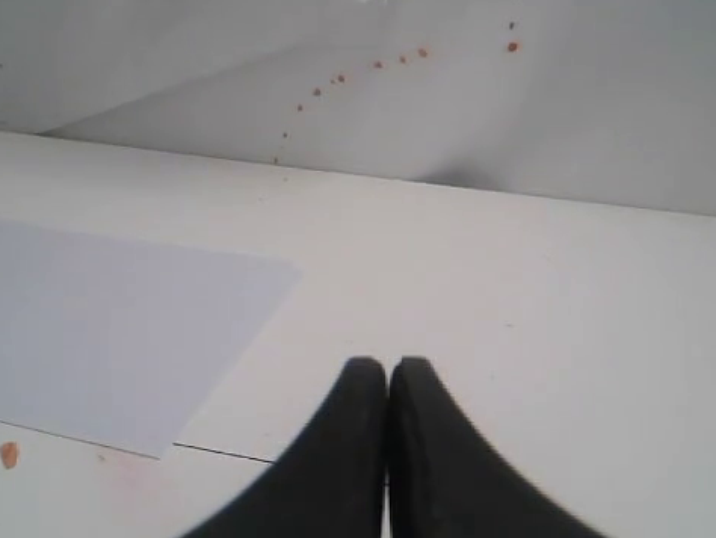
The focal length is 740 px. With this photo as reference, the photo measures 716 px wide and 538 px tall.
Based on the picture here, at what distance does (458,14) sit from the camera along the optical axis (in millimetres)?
626

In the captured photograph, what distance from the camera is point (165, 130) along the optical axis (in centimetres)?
75.4

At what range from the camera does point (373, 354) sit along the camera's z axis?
1.545ft

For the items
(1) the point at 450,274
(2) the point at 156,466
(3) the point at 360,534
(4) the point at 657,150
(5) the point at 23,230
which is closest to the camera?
(3) the point at 360,534

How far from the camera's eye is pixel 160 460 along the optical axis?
389 millimetres

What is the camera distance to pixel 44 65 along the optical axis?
74.7 centimetres

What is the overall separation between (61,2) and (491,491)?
746mm

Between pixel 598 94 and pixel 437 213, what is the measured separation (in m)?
0.172

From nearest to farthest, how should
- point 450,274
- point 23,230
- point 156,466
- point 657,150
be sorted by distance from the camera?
1. point 156,466
2. point 450,274
3. point 23,230
4. point 657,150

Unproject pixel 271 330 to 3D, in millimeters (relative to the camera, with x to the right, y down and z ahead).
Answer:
(-57, 40, 491)

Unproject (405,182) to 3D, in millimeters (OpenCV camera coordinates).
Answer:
(46, -84, 714)

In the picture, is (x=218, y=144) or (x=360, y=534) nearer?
(x=360, y=534)

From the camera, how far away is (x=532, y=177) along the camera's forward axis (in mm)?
689

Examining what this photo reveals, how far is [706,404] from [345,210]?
33.4cm

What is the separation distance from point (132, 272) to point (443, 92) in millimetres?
313

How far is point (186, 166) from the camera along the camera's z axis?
0.731 metres

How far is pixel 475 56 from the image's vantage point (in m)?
0.643

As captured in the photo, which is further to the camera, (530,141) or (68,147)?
(68,147)

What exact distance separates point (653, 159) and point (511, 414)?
0.339m

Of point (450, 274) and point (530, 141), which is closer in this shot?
point (450, 274)

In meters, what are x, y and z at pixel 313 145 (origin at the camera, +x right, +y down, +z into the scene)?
(-0.043, -0.120, 0.723)

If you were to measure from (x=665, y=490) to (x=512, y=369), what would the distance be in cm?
11.2

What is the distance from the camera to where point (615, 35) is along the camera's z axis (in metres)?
0.606
